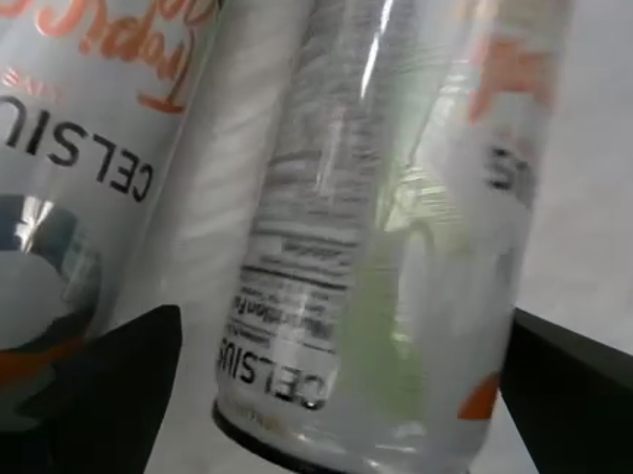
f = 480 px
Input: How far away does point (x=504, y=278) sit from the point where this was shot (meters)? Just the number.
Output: 0.084
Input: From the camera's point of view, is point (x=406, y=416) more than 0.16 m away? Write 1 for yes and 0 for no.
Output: 0
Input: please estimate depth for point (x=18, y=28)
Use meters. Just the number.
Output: 0.067
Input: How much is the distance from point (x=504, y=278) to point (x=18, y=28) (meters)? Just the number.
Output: 0.087
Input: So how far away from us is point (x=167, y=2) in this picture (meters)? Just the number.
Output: 0.079
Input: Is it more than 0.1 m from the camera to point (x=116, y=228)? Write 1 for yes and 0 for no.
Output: 0
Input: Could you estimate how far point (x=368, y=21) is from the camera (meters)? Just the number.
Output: 0.081
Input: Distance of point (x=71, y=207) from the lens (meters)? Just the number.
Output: 0.073
